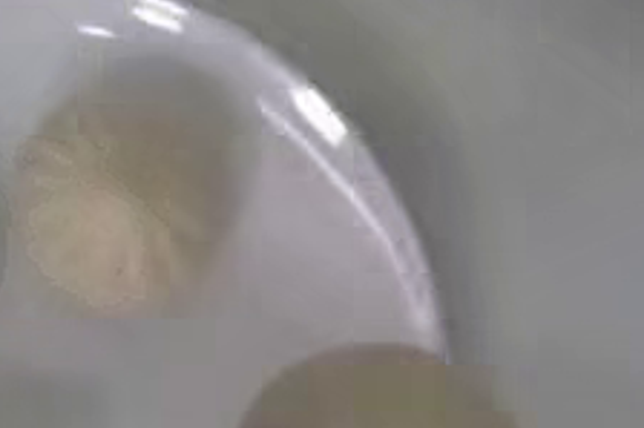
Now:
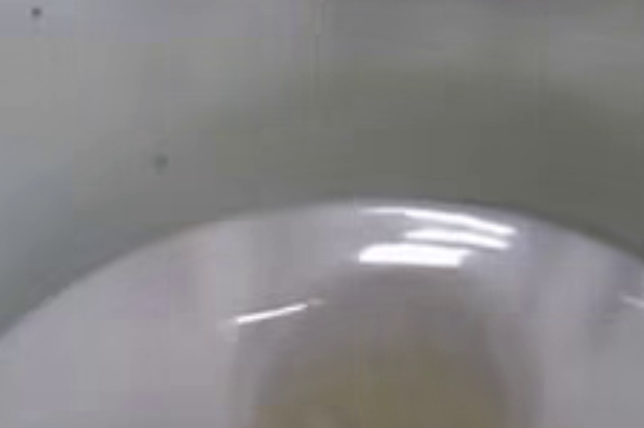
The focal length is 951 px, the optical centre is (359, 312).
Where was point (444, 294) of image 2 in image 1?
[212, 98]
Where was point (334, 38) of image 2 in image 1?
out of view
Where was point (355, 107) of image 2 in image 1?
out of view
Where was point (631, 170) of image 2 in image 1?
[369, 76]
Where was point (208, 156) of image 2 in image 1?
out of view
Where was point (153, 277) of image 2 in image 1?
out of view
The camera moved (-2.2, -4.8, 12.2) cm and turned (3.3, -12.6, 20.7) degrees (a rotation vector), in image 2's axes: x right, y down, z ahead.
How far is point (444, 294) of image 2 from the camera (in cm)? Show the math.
In image 1: (212, 98)
Lens distortion: small
With the camera's turn undone = (212, 98) rotated by (-3.3, 12.6, -20.7) degrees = (364, 184)
Shift in y = 184 - 294 = -110 px
Pixels from centre = 184 - 312 = -128 px
Depth = (focal length * move down - pixels from centre * move ahead) / shift = (951 * (-4.8) - (-128) * 12.2) / (-110) = (-4564.8 - (-1561.6)) / (-110) = -3003.2 / (-110) = 27.3 cm
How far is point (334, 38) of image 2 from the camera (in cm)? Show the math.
In image 1: out of view, so can't triangulate
Estimated depth: about 29.2 cm
